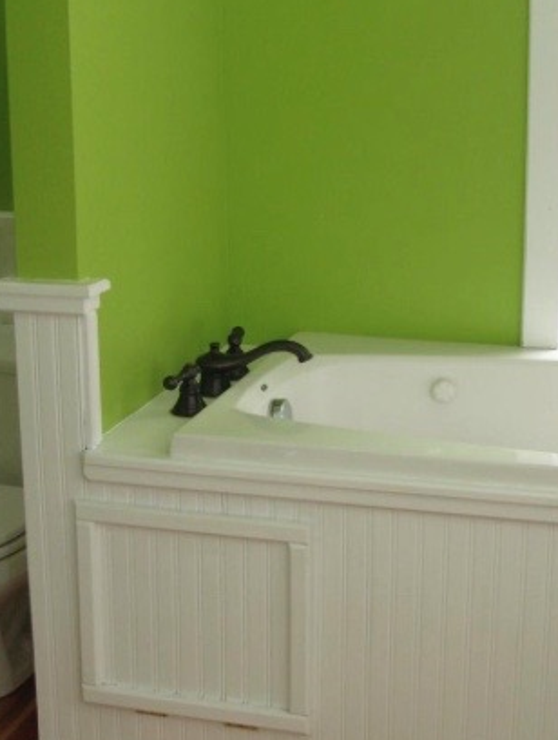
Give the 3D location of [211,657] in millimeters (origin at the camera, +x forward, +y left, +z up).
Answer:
(2398, 117, -490)

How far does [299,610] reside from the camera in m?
2.31

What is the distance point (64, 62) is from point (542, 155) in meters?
1.06

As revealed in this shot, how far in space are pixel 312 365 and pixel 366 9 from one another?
29.2 inches

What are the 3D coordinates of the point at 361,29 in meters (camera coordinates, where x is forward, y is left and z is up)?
(2.87, -0.17, 0.70)

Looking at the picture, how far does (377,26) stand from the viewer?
2.86m

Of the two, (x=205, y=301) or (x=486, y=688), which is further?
(x=205, y=301)

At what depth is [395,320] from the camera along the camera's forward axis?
118 inches

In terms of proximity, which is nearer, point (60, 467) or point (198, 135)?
point (60, 467)

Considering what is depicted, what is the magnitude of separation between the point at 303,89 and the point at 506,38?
430 mm

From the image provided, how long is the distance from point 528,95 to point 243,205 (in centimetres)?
65

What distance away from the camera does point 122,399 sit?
8.27 feet

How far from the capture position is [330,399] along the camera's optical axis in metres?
2.89

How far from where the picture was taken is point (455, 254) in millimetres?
2944

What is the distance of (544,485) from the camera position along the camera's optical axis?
7.17 feet

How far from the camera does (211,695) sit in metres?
2.42

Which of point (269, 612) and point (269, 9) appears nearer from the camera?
point (269, 612)

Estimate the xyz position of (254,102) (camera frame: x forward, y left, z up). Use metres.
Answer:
(2.96, 0.05, 0.57)

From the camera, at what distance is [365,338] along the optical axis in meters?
3.01

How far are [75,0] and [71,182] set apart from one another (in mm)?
297

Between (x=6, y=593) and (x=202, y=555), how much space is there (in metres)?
0.62
